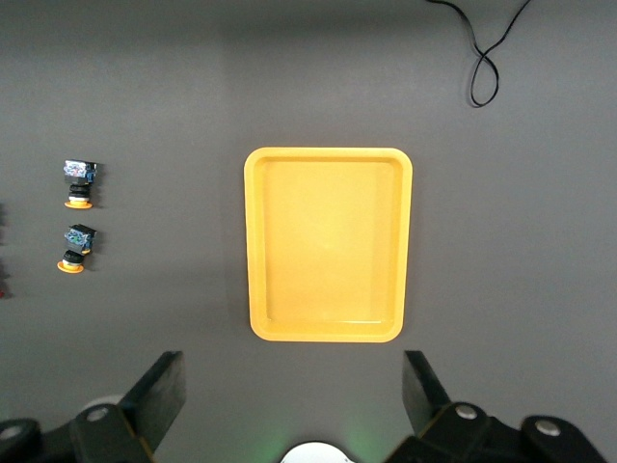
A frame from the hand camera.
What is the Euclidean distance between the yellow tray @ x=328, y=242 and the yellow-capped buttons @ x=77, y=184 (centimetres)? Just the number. 42.8
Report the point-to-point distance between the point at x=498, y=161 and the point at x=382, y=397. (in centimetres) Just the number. 47.7
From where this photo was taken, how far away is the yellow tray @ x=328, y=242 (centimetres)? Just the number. 64.3
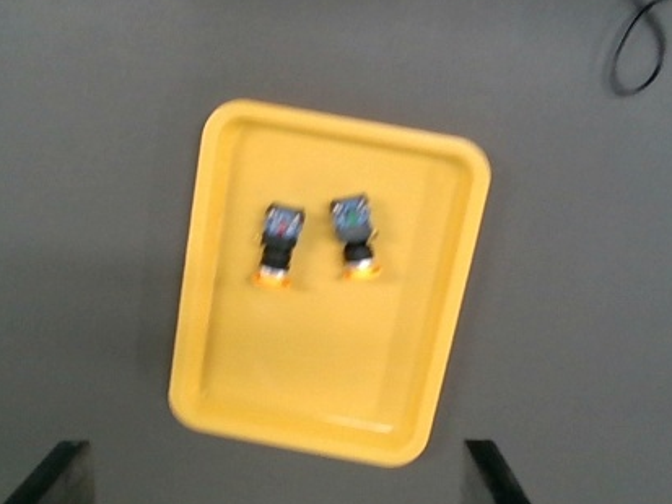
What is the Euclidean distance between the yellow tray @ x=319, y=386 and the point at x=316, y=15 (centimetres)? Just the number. 36.7
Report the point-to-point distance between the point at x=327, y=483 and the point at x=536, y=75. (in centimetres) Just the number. 46.8
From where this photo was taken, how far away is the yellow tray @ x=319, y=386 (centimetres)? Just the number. 65.7
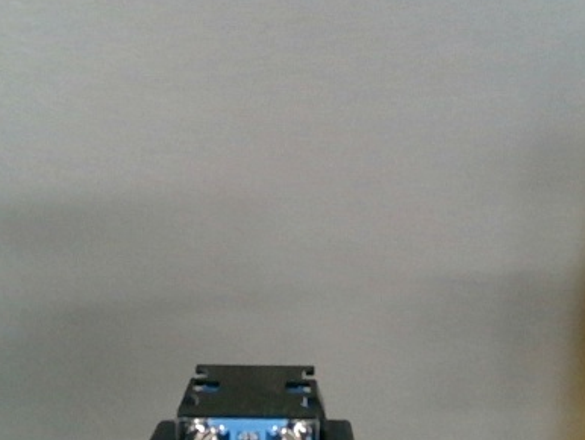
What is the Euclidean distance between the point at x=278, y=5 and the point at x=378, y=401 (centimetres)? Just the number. 22.9
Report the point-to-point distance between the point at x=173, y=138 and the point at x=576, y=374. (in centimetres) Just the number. 26.7
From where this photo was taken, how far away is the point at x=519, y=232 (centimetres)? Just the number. 31.9
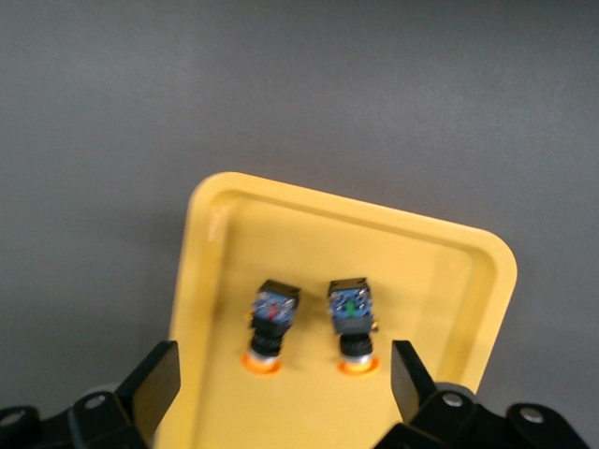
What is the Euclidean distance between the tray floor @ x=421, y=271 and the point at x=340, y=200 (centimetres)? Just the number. 9.8
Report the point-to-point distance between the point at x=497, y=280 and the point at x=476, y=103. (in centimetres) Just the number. 14.0
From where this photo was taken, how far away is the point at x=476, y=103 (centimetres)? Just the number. 28.5
